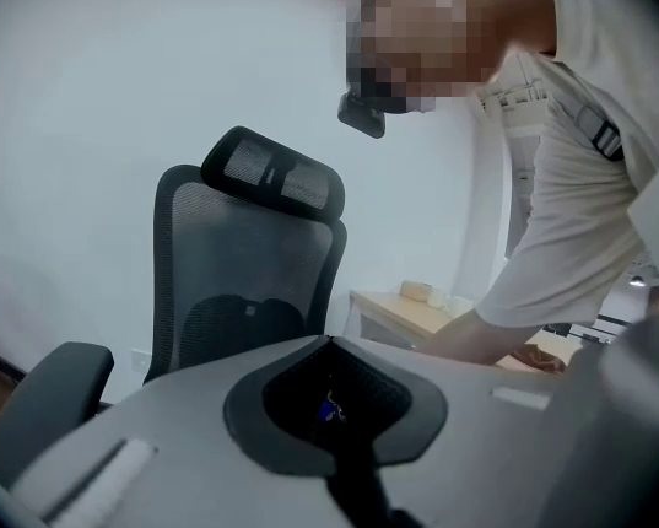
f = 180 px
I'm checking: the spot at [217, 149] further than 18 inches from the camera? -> no
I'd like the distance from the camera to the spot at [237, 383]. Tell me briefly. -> About 2.3 inches.
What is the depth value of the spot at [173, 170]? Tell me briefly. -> About 10.6 inches.
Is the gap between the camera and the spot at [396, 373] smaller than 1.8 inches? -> no
